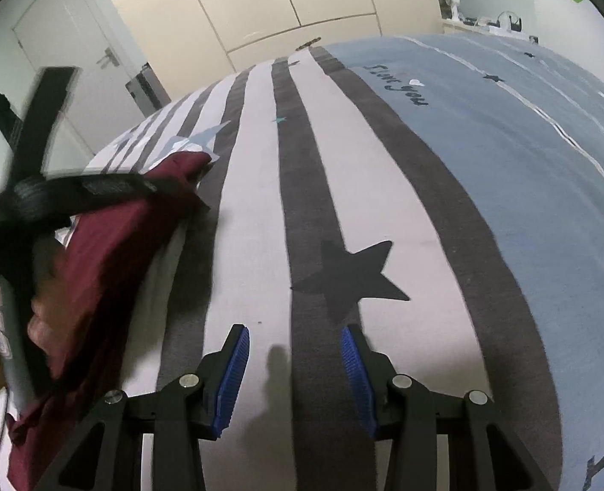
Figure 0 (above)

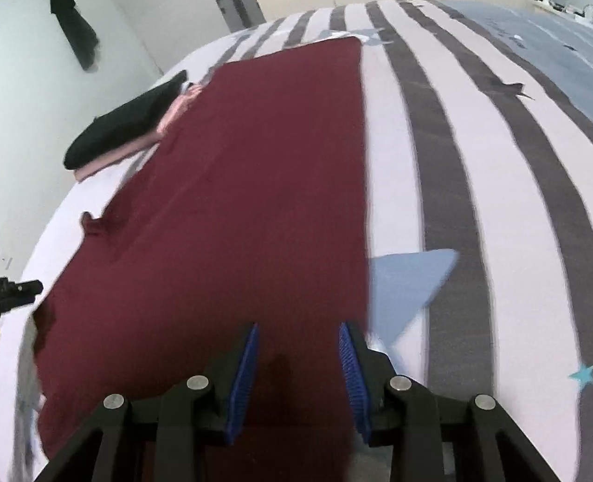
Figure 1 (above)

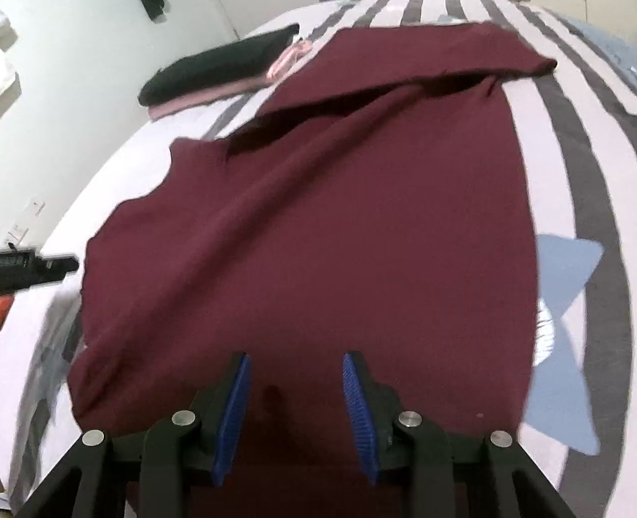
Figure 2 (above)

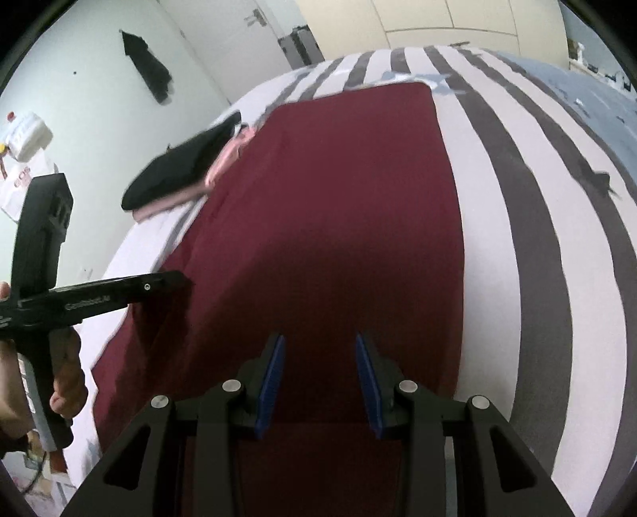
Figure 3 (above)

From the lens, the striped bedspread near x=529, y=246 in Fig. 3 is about 12.0 cm away.
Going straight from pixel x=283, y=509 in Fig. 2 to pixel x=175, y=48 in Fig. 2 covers 228.3 cm.
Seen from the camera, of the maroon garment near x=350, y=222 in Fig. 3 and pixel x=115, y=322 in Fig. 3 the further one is pixel x=115, y=322 in Fig. 3.
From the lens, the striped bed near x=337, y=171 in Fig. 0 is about 22.4 cm away.
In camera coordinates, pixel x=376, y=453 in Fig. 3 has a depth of 9.9 cm.
